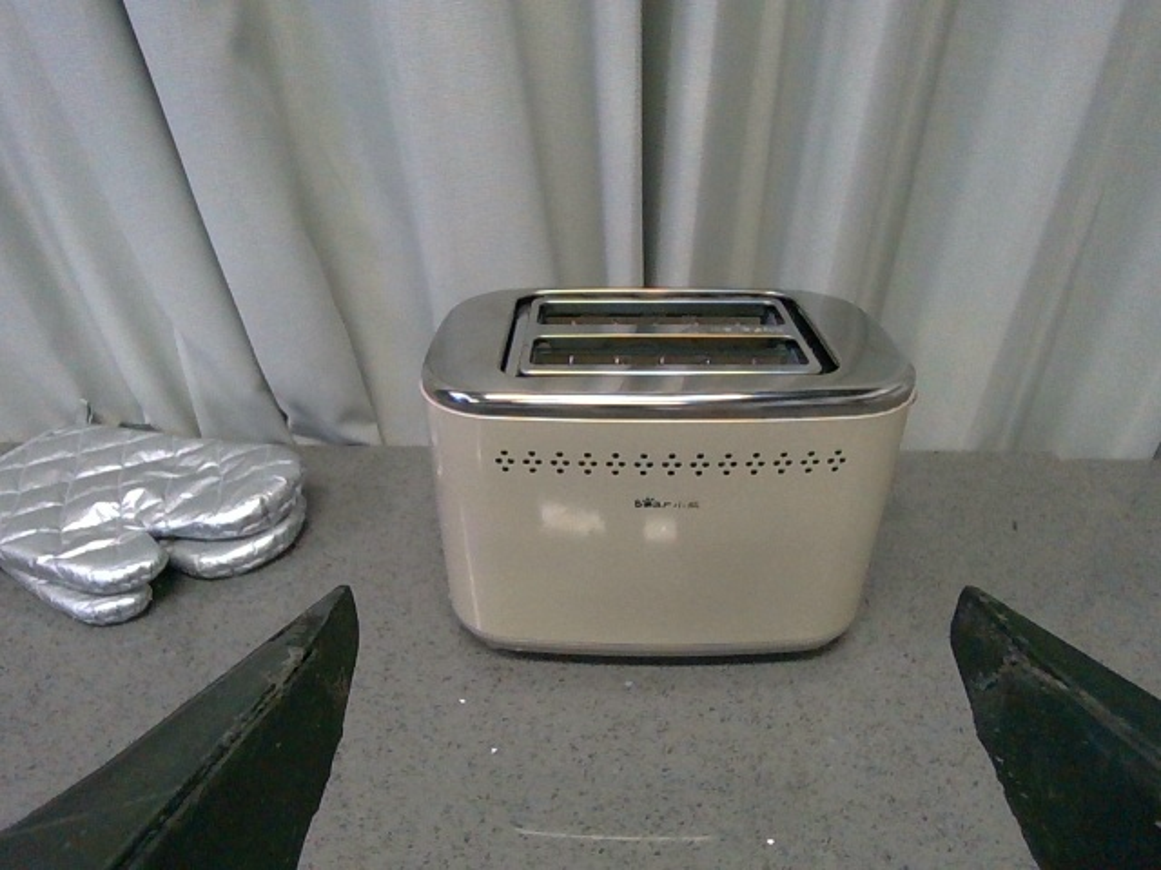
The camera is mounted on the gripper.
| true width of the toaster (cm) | 23.2 |
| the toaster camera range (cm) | 34.8 |
